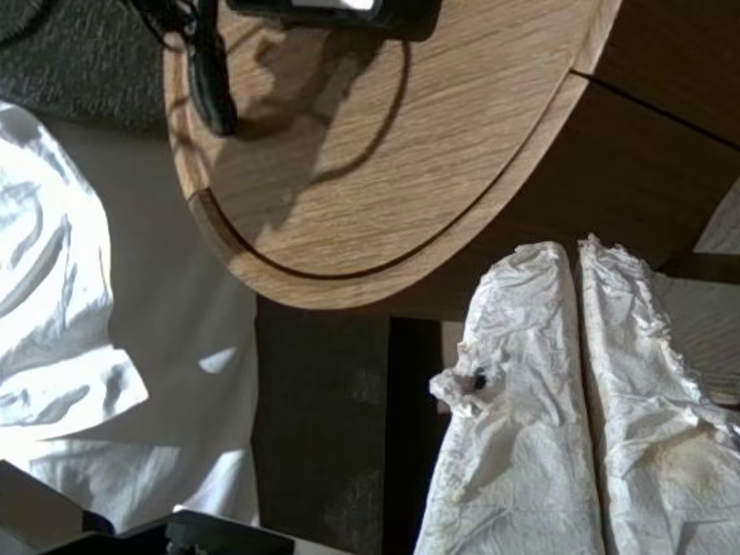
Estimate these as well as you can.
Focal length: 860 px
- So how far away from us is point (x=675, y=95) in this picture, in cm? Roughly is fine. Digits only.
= 39
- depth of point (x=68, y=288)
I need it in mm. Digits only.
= 856
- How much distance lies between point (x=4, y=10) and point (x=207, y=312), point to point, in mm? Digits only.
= 342
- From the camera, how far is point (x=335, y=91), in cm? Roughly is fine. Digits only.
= 49
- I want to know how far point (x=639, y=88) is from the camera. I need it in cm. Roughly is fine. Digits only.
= 37
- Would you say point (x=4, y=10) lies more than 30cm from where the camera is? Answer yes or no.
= yes
